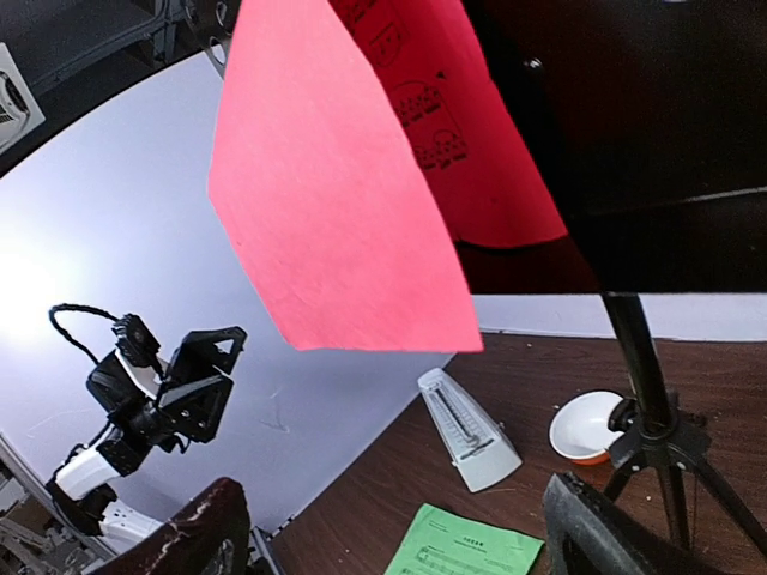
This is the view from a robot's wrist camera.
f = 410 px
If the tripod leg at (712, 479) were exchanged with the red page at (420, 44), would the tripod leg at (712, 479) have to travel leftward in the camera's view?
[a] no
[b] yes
[b]
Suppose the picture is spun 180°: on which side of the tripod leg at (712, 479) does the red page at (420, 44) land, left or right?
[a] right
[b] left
[a]
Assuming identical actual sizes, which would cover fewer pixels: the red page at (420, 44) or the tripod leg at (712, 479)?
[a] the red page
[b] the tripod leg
[b]
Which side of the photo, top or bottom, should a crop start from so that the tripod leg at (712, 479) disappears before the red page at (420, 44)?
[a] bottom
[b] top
[a]
